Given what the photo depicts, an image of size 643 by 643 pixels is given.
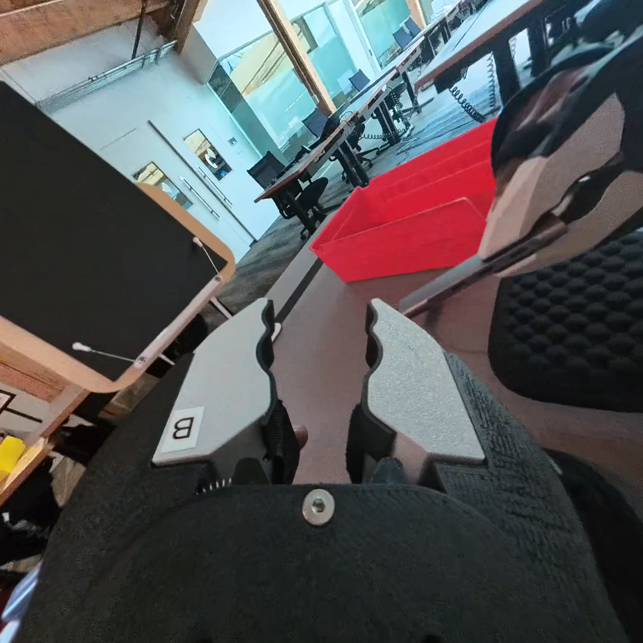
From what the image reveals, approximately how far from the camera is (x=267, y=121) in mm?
4954

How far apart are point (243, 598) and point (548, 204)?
0.665 feet

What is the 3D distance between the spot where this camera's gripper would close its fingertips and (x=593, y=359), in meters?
0.21

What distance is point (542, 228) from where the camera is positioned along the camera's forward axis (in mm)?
151

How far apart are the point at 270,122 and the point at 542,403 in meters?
6.16

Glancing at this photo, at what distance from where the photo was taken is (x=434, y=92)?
175.60 inches

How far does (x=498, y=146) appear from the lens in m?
0.21

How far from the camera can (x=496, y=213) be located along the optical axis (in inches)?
6.24

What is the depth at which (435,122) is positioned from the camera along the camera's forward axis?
3.42 meters

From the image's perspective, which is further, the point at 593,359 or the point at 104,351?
the point at 104,351

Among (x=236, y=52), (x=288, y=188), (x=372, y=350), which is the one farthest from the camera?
(x=236, y=52)

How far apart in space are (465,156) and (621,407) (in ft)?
1.38

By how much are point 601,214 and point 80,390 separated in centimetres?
189.3

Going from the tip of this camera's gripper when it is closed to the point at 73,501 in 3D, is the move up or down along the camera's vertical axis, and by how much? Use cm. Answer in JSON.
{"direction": "down", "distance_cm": 4.6}

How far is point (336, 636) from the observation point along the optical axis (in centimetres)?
3.6

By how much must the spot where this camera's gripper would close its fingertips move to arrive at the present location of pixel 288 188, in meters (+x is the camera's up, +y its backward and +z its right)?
(1.285, -2.486, -0.318)

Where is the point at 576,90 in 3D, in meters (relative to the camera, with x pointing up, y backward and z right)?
(0.118, -0.138, 0.130)

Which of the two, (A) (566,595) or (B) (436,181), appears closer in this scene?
(A) (566,595)

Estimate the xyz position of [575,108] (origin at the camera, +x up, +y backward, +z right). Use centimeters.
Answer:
(10.6, -13.4, 12.6)

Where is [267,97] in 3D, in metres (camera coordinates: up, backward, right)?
(4.084, -4.921, -0.981)

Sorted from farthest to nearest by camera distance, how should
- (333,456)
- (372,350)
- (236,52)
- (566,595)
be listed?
(236,52)
(333,456)
(372,350)
(566,595)

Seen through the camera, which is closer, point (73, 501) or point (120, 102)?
point (73, 501)

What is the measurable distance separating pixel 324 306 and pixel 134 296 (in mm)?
332

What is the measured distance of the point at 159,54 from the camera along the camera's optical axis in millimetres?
4090

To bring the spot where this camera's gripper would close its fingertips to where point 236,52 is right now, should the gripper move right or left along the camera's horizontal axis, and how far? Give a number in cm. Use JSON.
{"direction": "left", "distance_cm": 142.2}

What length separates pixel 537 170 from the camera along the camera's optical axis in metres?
0.14

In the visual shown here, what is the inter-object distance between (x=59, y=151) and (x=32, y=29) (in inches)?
181.96
